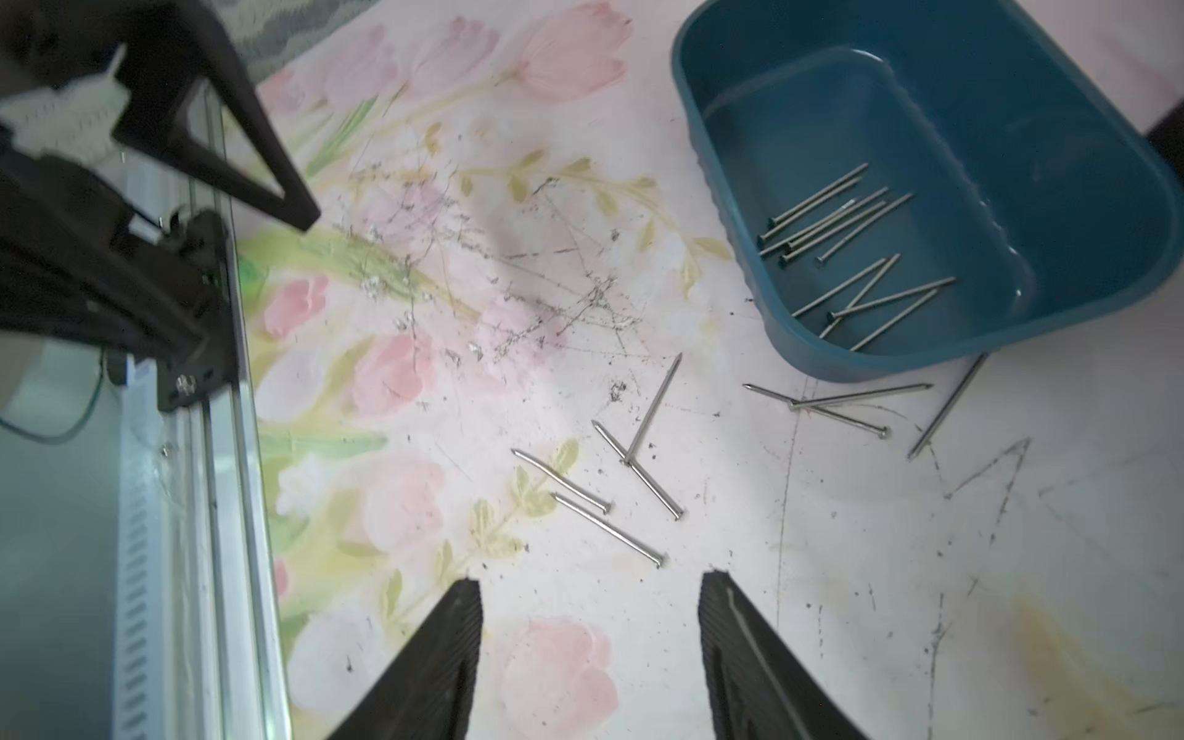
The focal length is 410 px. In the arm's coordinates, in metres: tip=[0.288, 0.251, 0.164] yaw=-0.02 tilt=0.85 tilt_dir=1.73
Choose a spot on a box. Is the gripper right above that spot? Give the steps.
Box: at (961, 96)
Spot straight below the gripper: (641, 558)
Error right in the image ≈ 0.199 m
Error up in the image ≈ 0.235 m
Image right, in the arm's axes = (cos(yaw), sin(yaw)) = (cos(-0.02), sin(-0.02)) = (1.000, -0.020)
Image up, in the arm's axes = (-sin(yaw), cos(yaw)) = (0.020, 1.000)
Move = error right * image right + error up * image up = 0.199 * (1.000, -0.020) + 0.235 * (0.020, 1.000) = (0.204, 0.231) m
New position = tip + move = (0.288, 0.251) + (0.204, 0.231) = (0.492, 0.482) m
Length of the move = sqrt(0.204^2 + 0.231^2) = 0.308 m
Lined up (within 0.02 m)? 0.308 >= 0.02, so no
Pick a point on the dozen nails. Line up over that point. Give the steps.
Dozen nails: at (814, 204)
Spot straight below the gripper: (641, 558)
Error right in the image ≈ 0.120 m
Error up in the image ≈ 0.197 m
Image right, in the arm's axes = (cos(yaw), sin(yaw)) = (cos(-0.02), sin(-0.02)) = (1.000, -0.020)
Image up, in the arm's axes = (-sin(yaw), cos(yaw)) = (0.020, 1.000)
Move = error right * image right + error up * image up = 0.120 * (1.000, -0.020) + 0.197 * (0.020, 1.000) = (0.124, 0.195) m
New position = tip + move = (0.288, 0.251) + (0.124, 0.195) = (0.412, 0.446) m
Length of the move = sqrt(0.124^2 + 0.195^2) = 0.231 m
Already lined up (within 0.02 m)? 0.231 >= 0.02, so no
